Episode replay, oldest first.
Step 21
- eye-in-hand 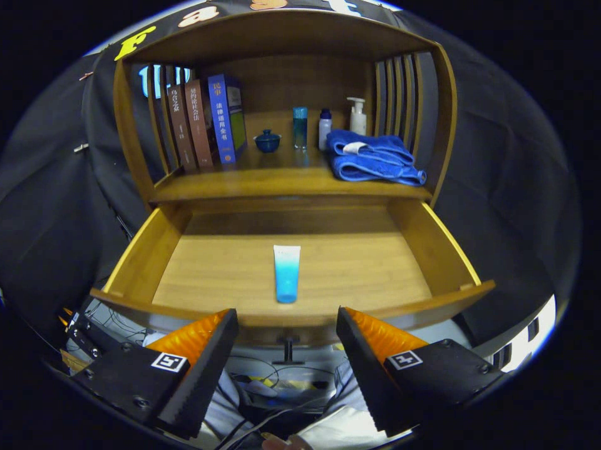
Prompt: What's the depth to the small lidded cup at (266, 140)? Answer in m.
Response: 0.495 m

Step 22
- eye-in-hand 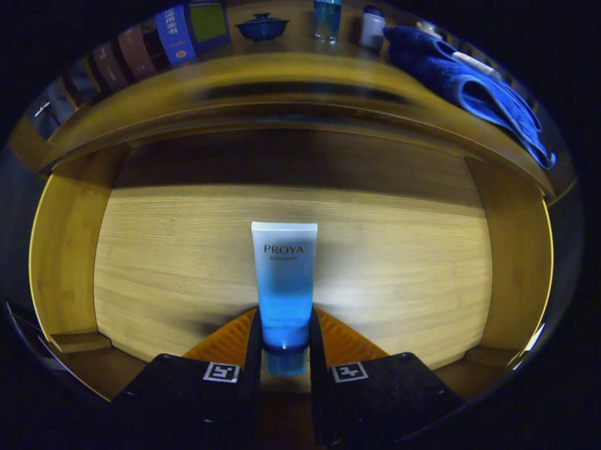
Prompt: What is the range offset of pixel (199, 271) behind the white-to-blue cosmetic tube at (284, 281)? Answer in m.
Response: 0.054 m

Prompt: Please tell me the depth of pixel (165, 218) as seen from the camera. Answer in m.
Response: 0.182 m

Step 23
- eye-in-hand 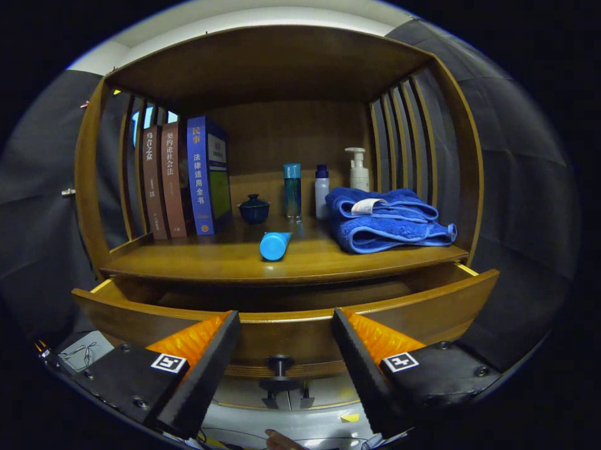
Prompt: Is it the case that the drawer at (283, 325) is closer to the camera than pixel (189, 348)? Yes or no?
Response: no

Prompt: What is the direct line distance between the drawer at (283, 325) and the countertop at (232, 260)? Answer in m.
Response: 0.139 m

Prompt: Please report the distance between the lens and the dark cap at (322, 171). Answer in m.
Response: 0.435 m

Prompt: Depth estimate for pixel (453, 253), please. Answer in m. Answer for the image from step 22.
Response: 0.184 m

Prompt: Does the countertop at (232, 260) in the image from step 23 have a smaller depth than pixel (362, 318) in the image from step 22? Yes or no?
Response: no

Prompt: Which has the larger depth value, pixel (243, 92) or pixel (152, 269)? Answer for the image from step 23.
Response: pixel (243, 92)

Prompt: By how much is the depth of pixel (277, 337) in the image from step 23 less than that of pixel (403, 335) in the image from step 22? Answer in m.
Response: 0.022 m

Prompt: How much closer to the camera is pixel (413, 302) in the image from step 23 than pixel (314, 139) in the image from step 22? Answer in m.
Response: 0.083 m

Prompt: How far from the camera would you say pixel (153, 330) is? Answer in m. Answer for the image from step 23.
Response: 0.120 m

